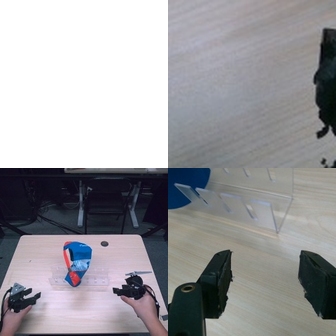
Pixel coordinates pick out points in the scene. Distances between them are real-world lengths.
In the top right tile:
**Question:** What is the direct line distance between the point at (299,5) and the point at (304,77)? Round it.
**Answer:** 4cm

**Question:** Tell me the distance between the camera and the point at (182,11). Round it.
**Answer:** 16cm

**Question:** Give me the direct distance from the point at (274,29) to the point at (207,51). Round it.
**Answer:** 3cm

